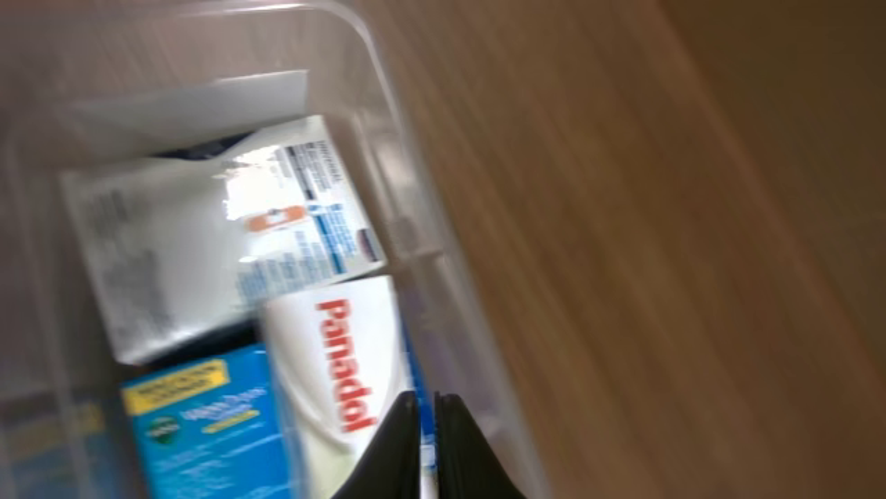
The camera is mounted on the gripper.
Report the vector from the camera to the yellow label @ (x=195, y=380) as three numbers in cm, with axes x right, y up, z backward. (-9.5, -5.2, -17.4)
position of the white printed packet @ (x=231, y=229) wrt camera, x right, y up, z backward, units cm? (-8.5, 0.8, -18.3)
